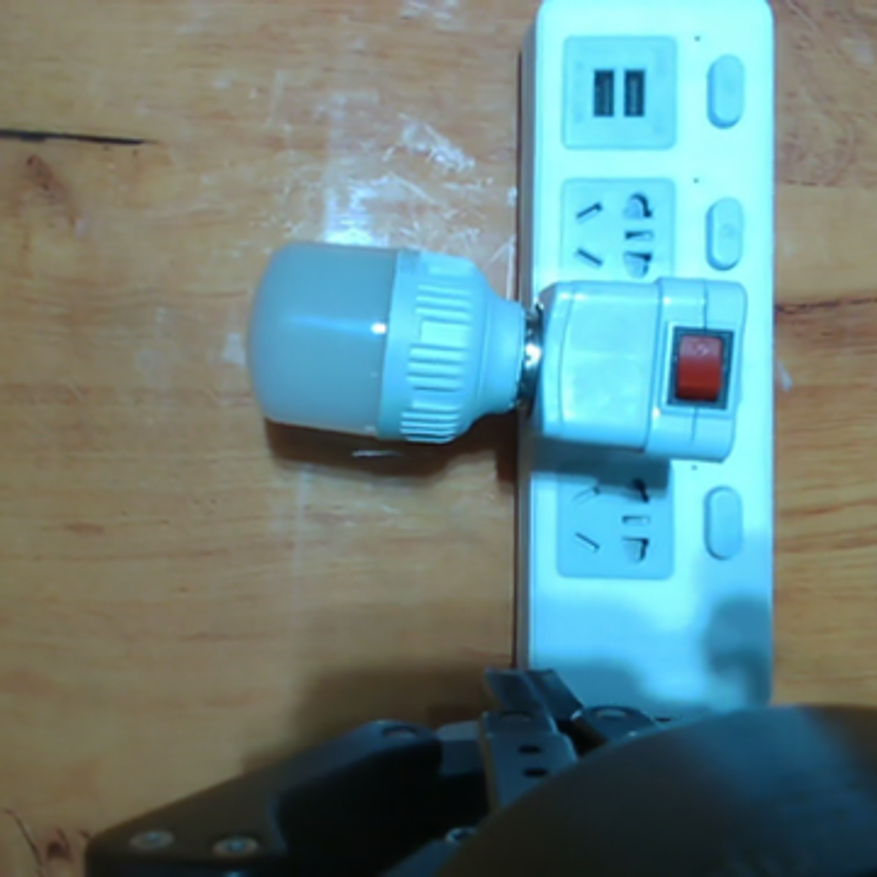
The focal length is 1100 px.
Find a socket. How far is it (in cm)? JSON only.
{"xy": [639, 110], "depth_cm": 32.4}
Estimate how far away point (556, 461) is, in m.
0.321
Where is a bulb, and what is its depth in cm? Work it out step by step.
Location: (381, 344)
Edges: (248, 331), (537, 357)
Apparent span = sqrt((537 - 248)**2 + (357 - 331)**2) = 290 px
True span ~ 7.3 cm
Depth = focal length * true span / apparent span = 1100 * 7.3 / 290 = 27.7 cm
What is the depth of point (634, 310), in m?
0.261
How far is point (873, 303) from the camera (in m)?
0.352
